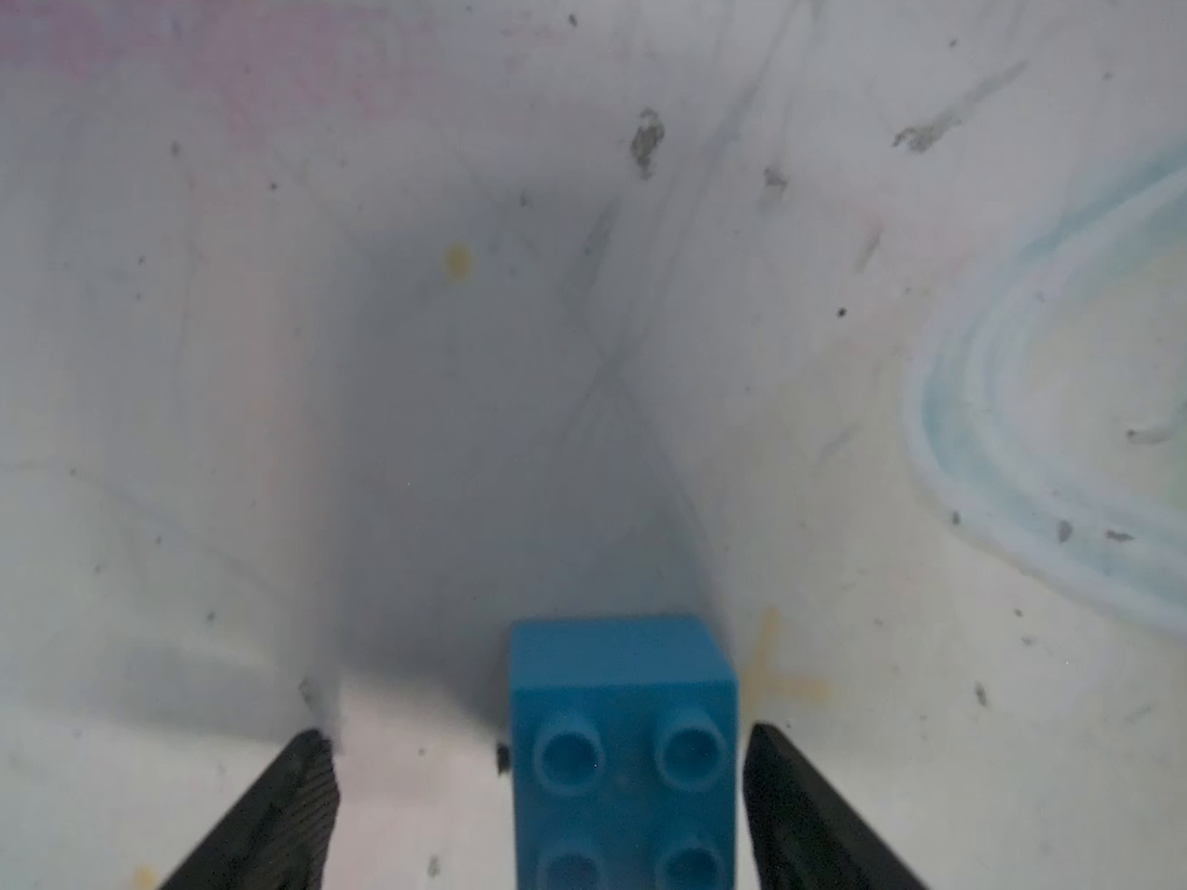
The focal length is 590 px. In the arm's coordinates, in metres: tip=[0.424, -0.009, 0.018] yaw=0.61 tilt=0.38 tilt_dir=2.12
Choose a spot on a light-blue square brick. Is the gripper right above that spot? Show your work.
Light-blue square brick: at (623, 748)
Going straight down, the gripper lands at: (537, 735)
Offset right in the image ≈ 0.011 m
Offset up in the image ≈ 0.006 m (measured parallel to the ground, though from here the point appears below the landing spot)
Image right, in the arm's axes = (cos(yaw), sin(yaw)) = (cos(0.61), sin(0.61)) = (0.820, 0.573)
Image up, in the arm's axes = (-sin(yaw), cos(yaw)) = (-0.573, 0.820)
Move = offset right × image right + offset up × image up = 0.011 × (0.820, 0.573) + 0.006 × (-0.573, 0.820) = (0.006, 0.011) m
Target = tip + move = (0.424, -0.009) + (0.006, 0.011) = (0.430, 0.002) m
Distance to move = √(0.006² + 0.011²) = 0.013 m
Lined up (within 0.02 m)? 0.013 < 0.02, so yes
